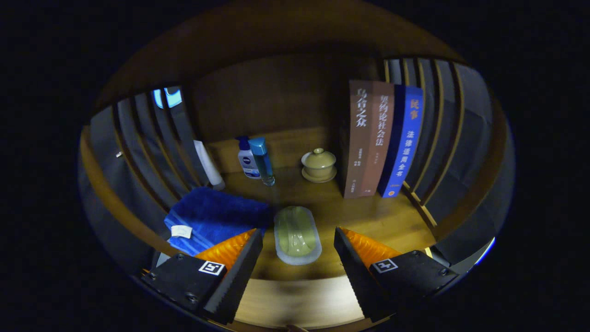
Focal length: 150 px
What's the camera's distance to the countertop at (x=368, y=216), in cm? Digits only.
=> 26.4
farther from camera: the soap dish at (x=297, y=234) than the point at (x=288, y=114)?
=> no
Camera distance of the point at (x=294, y=281), in cm? Digits only.
=> 17.3
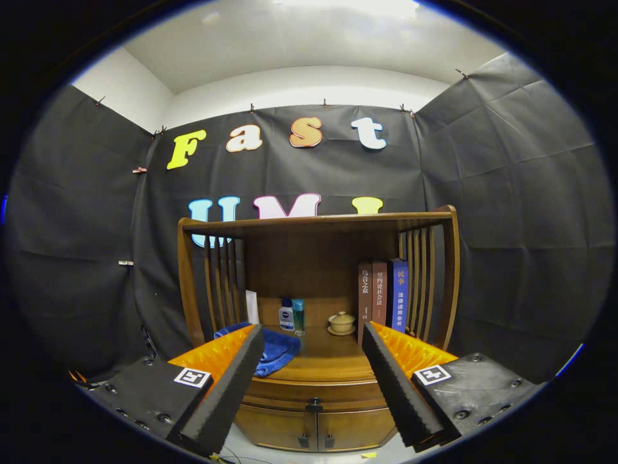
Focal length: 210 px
What's the camera's distance to the point at (x=234, y=147), in cm? Digits only.
=> 116.9
farther from camera: the saucer at (x=347, y=332) than the blue cloth at (x=277, y=351)?
=> yes
Camera distance of the slim teal bottle at (x=298, y=316), in cm? Digits only.
=> 60.3
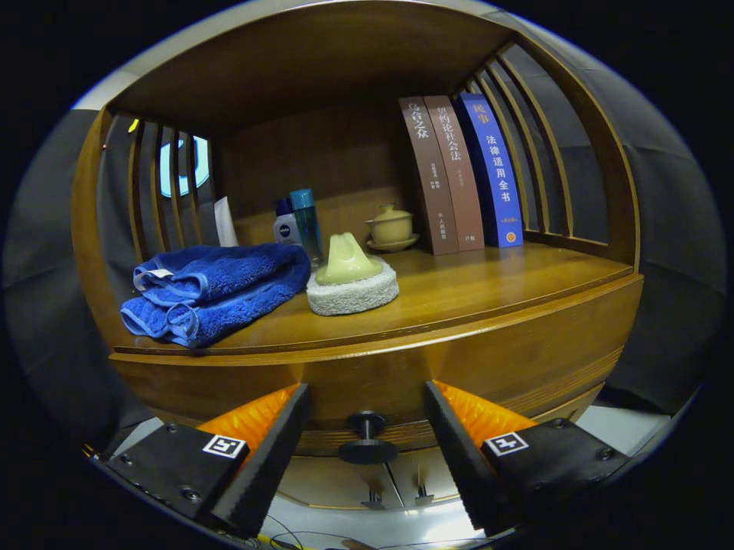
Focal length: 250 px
What's the camera's distance to the small lidded cup at (x=392, y=228), in cm? Digits only.
=> 37.0
farther from camera: the point at (x=347, y=422) than the wooden countertop at (x=485, y=286)?
=> no
Camera distance of the folded blue towel at (x=213, y=290), in cm? Digits only.
=> 17.3
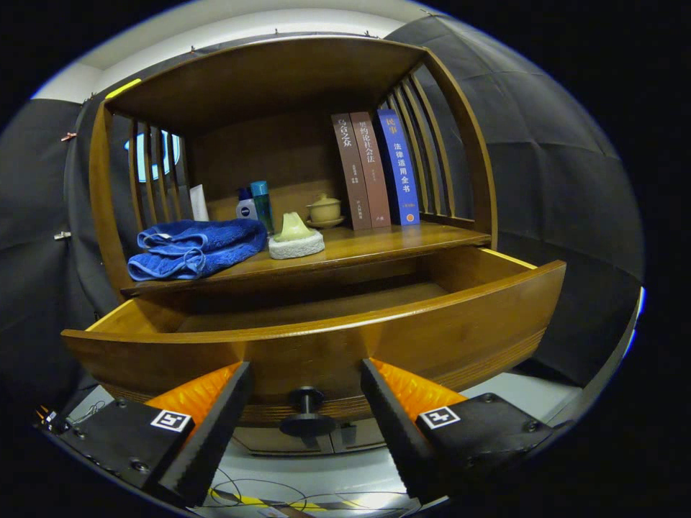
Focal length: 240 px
What's the camera's distance to the countertop at (x=373, y=248), in cm? Digits only.
=> 28.6
farther from camera: the white block at (x=295, y=238) than the drawer at (x=344, y=338)?
=> yes
Camera distance of the blue towel at (x=192, y=248), in cm? Digits only.
=> 25.8
